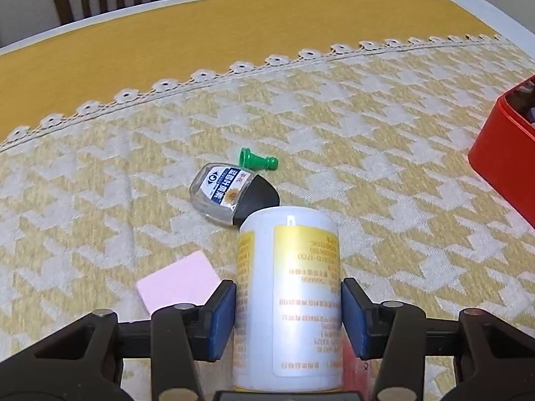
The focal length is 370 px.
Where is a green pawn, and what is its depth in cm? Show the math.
Position in the image: (248, 160)
Endpoints: (239, 156), (276, 168)
Span in the image = sqrt((276 - 239)^2 + (168 - 156)^2) = 39 px
Physical span ≈ 2.6 cm
Depth = focal length * physical span / span in the image = 370 * 2.6 / 39 = 24.7 cm
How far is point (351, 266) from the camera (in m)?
0.212
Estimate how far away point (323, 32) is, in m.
0.375
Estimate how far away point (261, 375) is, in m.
0.113
